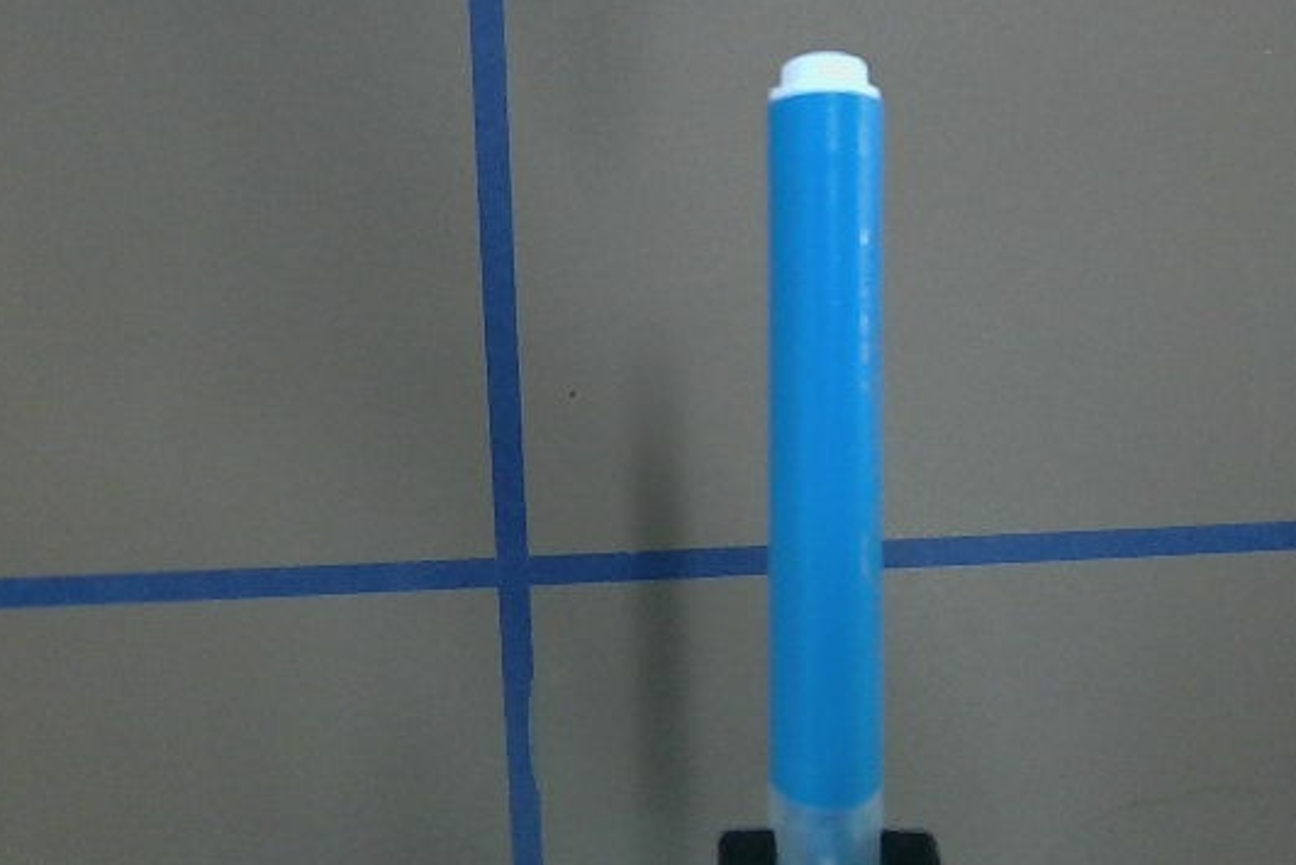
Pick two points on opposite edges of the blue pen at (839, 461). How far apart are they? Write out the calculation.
True size ≈ 1.3 cm
Opposite edges: (771, 461), (880, 461)
Size in pixels = 880 − 771 = 109 px
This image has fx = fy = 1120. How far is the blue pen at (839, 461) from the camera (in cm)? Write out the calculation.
Distance = focal length × true size ÷ size in pixels = 1120 × 1.3 ÷ 109 = 13.4 cm
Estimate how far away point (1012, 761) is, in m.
0.38
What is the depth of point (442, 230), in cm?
34.1
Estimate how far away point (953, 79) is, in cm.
34.3
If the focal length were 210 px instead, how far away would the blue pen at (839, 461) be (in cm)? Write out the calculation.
Distance = focal length × true size ÷ size in pixels = 210 × 1.3 ÷ 109 = 2.5 cm
